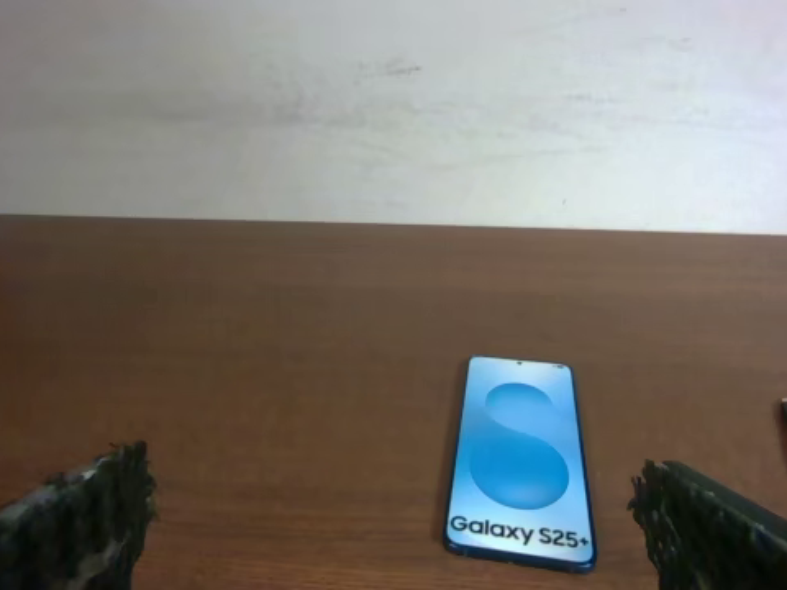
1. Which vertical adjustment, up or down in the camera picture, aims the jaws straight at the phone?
down
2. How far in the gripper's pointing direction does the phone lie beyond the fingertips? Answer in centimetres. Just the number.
13.9
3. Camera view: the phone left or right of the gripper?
right
